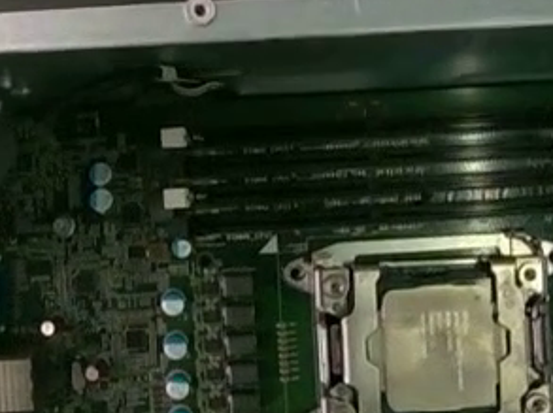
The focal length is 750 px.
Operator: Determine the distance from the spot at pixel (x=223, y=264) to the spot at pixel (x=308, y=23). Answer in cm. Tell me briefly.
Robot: Close to 15.8 centimetres.
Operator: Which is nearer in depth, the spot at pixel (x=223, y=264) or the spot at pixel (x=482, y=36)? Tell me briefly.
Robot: Going with the spot at pixel (x=482, y=36).
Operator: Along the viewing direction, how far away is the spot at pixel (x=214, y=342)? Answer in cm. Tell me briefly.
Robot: I'd estimate 26.6 centimetres.
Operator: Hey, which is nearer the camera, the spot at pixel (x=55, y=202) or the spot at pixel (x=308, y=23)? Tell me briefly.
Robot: The nearer one is the spot at pixel (x=308, y=23).
